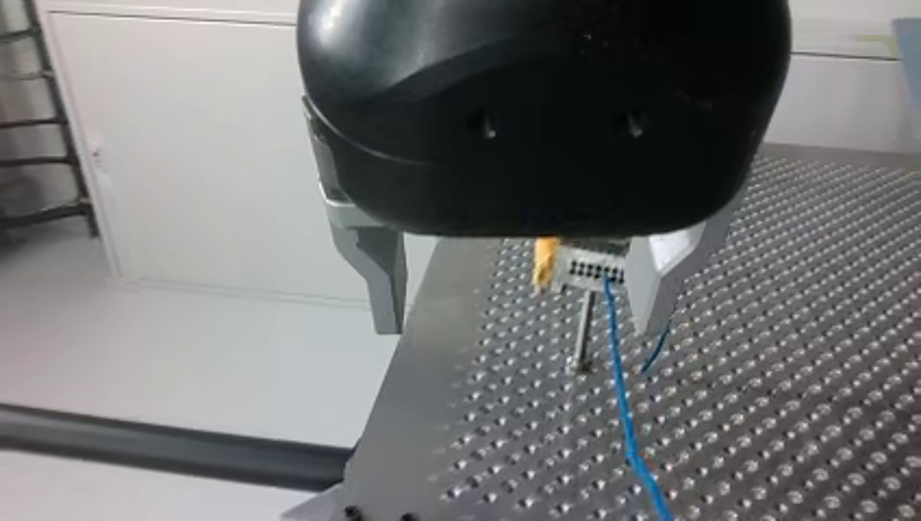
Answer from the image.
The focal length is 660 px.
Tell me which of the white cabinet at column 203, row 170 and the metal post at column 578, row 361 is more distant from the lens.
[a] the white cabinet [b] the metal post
[a] the white cabinet
